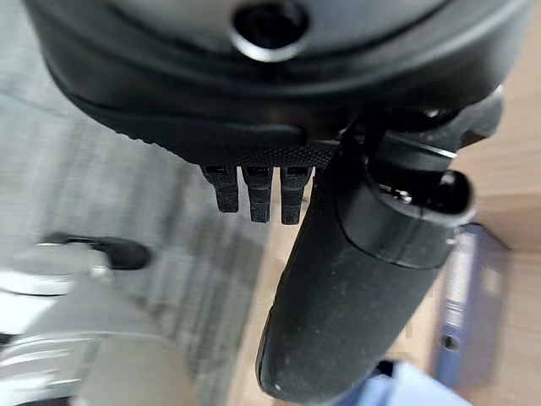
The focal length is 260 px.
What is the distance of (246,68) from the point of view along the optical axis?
45 millimetres

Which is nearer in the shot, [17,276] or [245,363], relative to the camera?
[17,276]

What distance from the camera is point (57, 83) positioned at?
0.179 feet

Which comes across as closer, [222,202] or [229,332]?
[222,202]

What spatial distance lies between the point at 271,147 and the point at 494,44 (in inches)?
1.78

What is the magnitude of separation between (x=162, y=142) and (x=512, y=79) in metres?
0.32

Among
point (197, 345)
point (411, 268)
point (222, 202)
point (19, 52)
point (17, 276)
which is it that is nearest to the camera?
point (411, 268)

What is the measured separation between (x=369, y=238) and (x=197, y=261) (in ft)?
2.18

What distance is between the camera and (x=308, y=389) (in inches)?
3.00

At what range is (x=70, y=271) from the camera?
31.4 cm

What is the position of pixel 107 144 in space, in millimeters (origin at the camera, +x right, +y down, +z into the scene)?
(-372, -146, 541)

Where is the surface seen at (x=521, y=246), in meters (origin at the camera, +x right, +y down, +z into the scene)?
(0.450, 0.063, 0.478)

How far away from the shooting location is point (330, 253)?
55mm

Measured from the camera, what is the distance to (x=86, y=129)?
0.52 m

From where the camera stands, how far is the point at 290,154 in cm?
7.8

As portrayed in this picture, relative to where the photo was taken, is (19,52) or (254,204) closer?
(254,204)

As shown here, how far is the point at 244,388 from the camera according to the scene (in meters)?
0.69

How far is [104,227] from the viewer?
0.54 metres

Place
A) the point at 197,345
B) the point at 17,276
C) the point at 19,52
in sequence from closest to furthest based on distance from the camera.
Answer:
the point at 17,276 < the point at 19,52 < the point at 197,345

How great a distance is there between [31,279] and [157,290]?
0.35 m

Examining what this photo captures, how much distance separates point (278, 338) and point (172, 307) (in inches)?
25.60

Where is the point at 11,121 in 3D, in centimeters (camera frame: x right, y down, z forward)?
(-50.3, -17.0, 46.1)

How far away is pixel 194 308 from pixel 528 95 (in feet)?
2.37
